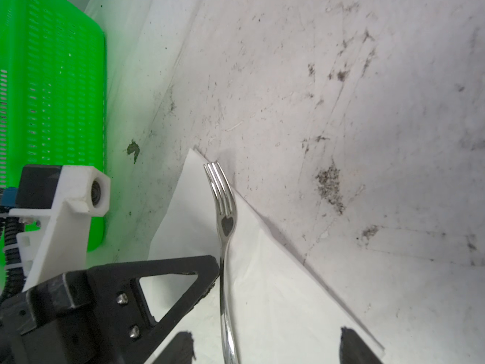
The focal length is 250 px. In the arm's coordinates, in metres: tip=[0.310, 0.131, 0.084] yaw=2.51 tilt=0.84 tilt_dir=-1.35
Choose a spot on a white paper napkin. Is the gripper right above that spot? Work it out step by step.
White paper napkin: pixel (280, 312)
Spot straight below the gripper: (332, 297)
Gap right in the picture: about -0.037 m
Gap up in the picture: about -0.016 m
Picture right, in the arm's axes = (cos(yaw), sin(yaw)) = (cos(2.51), sin(2.51)) = (-0.807, 0.590)
Picture up, in the arm's axes = (-sin(yaw), cos(yaw)) = (-0.590, -0.807)
Move = gap right * picture right + gap up * picture up = -0.037 * (-0.807, 0.590) + (-0.016) * (-0.590, -0.807) = (0.039, -0.009) m
New position = tip + move = (0.310, 0.131) + (0.039, -0.009) = (0.349, 0.122) m
Length of the move = sqrt(0.039^2 + (-0.009)^2) = 0.040 m
Lined up (within 0.02 m)? 0.040 >= 0.02, so no
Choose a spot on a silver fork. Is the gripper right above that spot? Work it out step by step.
Silver fork: pixel (224, 256)
Spot straight below the gripper: (332, 297)
Gap right in the picture: about -0.088 m
Gap up in the picture: about 0.015 m
Picture right, in the arm's axes = (cos(yaw), sin(yaw)) = (cos(2.51), sin(2.51)) = (-0.807, 0.590)
Picture up, in the arm's axes = (-sin(yaw), cos(yaw)) = (-0.590, -0.807)
Move = gap right * picture right + gap up * picture up = -0.088 * (-0.807, 0.590) + 0.015 * (-0.590, -0.807) = (0.062, -0.064) m
New position = tip + move = (0.310, 0.131) + (0.062, -0.064) = (0.372, 0.067) m
Length of the move = sqrt(0.062^2 + (-0.064)^2) = 0.089 m
Lined up (within 0.02 m)? 0.089 >= 0.02, so no
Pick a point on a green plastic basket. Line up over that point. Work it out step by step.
Green plastic basket: pixel (44, 102)
Spot straight below the gripper: (332, 297)
Gap right in the picture: about -0.302 m
Gap up in the picture: about 0.164 m
Picture right, in the arm's axes = (cos(yaw), sin(yaw)) = (cos(2.51), sin(2.51)) = (-0.807, 0.590)
Picture up, in the arm's axes = (-sin(yaw), cos(yaw)) = (-0.590, -0.807)
Move = gap right * picture right + gap up * picture up = -0.302 * (-0.807, 0.590) + 0.164 * (-0.590, -0.807) = (0.147, -0.311) m
New position = tip + move = (0.310, 0.131) + (0.147, -0.311) = (0.457, -0.180) m
Length of the move = sqrt(0.147^2 + (-0.311)^2) = 0.344 m
Lined up already (within 0.02 m)? 0.344 >= 0.02, so no
